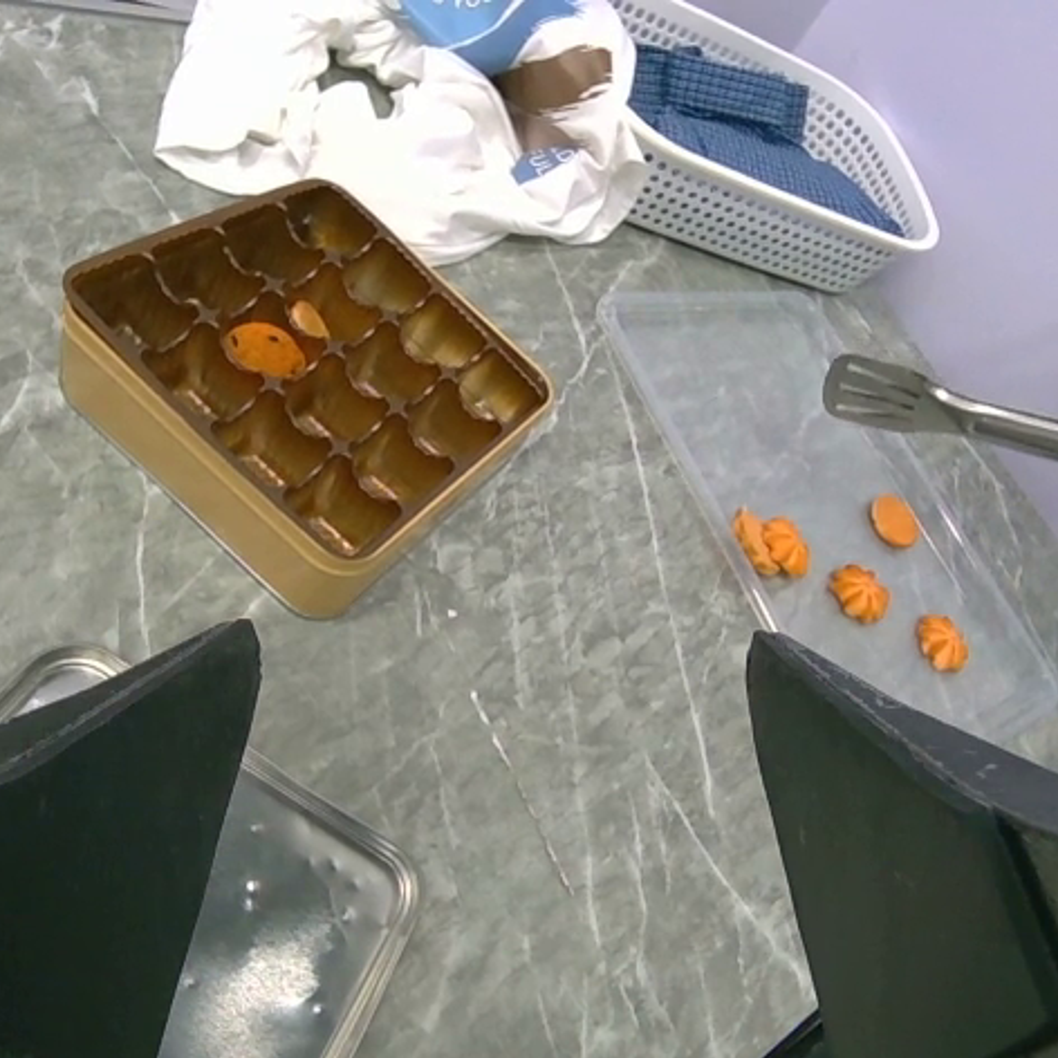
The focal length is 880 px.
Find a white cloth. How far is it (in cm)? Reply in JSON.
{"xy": [252, 124], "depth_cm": 52.6}
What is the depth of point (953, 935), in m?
0.076
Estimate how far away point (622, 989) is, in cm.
39.5
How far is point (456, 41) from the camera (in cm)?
61.5
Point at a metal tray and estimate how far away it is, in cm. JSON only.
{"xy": [310, 897], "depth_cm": 35.6}
